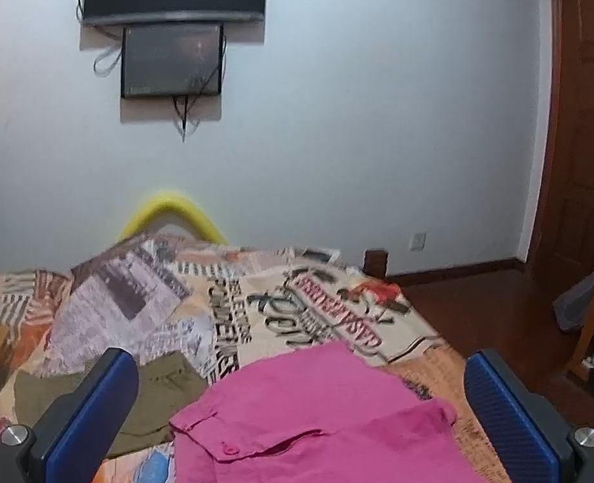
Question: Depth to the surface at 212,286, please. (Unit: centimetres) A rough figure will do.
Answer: approx. 82cm

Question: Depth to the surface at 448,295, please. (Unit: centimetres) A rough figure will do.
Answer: approx. 205cm

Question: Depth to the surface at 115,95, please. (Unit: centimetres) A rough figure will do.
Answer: approx. 140cm

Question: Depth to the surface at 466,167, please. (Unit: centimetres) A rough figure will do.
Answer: approx. 201cm

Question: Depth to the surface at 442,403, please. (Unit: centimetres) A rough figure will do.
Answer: approx. 50cm

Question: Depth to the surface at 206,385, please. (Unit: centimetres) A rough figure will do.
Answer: approx. 59cm

